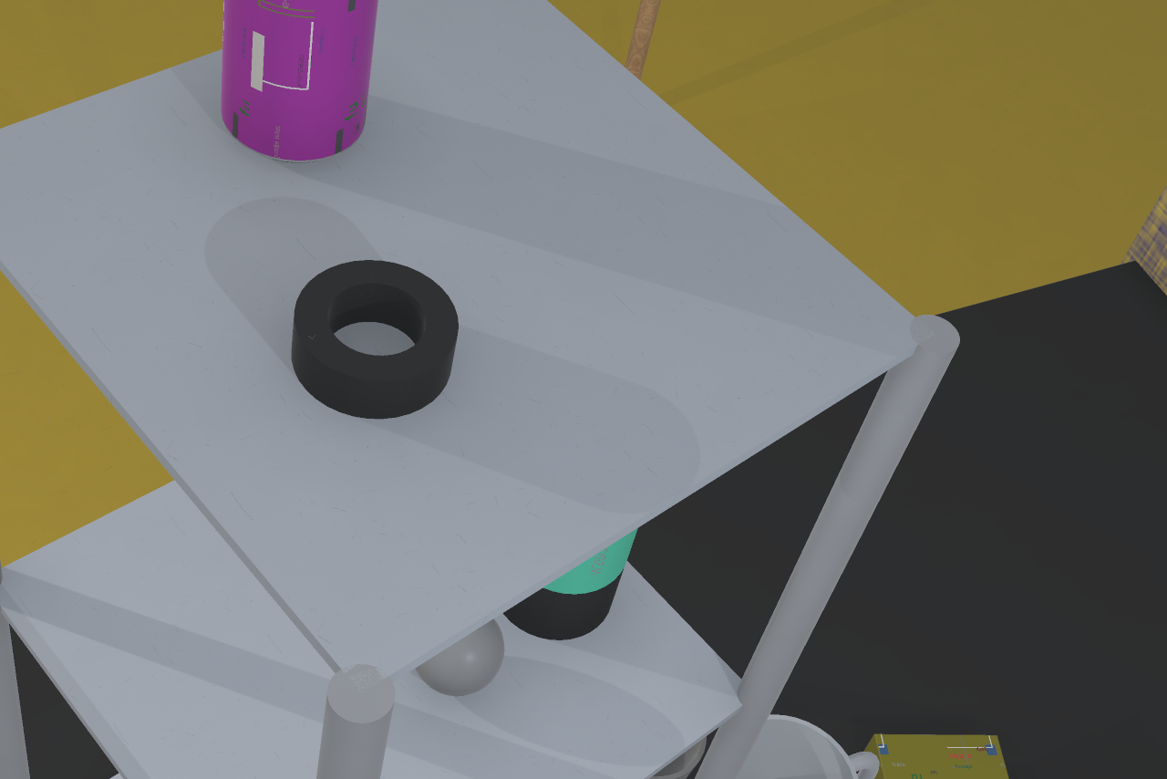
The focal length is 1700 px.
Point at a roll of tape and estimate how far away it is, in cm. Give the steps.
Location: (368, 374)
Opposite edges: (293, 326), (453, 352)
Span in pixels = √((453 - 293)² + (352 - 326)²) = 162 px
Real span ≈ 5.2 cm
Distance = focal length · real span / span in pixels = 1700 · 5.2 / 162 = 54.6 cm
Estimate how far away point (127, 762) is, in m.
0.74
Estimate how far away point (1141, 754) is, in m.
1.16
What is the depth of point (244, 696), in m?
0.77
